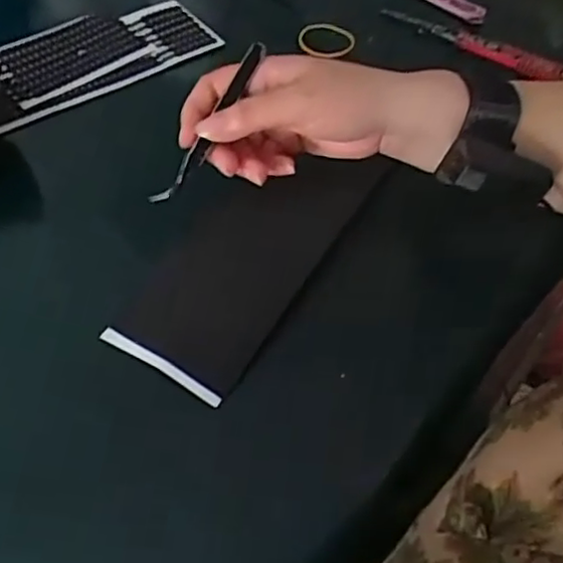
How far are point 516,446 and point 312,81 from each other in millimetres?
225

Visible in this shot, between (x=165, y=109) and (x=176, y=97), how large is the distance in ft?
0.047

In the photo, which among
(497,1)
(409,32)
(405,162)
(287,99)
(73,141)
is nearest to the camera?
(287,99)

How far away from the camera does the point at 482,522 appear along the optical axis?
0.304 meters

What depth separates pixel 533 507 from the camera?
30.0 centimetres

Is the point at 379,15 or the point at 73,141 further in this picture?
the point at 379,15

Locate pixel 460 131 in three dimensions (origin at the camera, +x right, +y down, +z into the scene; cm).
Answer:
(11.0, -9.2, 40.7)

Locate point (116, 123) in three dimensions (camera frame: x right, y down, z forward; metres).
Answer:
(-0.136, -0.130, 0.537)

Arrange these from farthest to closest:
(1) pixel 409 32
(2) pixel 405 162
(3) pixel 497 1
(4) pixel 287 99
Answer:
(3) pixel 497 1
(1) pixel 409 32
(2) pixel 405 162
(4) pixel 287 99

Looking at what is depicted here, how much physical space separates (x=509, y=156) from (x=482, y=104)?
0.036 meters

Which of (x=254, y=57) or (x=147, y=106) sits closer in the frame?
(x=254, y=57)

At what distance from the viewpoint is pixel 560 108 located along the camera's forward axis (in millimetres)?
422

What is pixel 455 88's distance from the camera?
40.8 cm

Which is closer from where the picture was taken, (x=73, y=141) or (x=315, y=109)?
(x=315, y=109)

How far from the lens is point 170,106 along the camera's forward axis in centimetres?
55.3

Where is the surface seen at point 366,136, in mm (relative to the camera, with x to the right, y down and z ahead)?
(52, -90, 407)

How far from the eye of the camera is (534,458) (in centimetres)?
30.4

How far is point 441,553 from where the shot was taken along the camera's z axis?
1.020ft

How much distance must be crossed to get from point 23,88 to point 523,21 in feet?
1.846

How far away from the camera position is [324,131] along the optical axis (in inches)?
15.51

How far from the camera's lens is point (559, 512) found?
0.290 meters

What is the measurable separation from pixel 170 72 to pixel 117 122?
62 mm

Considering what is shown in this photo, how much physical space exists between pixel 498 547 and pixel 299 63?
27.8cm
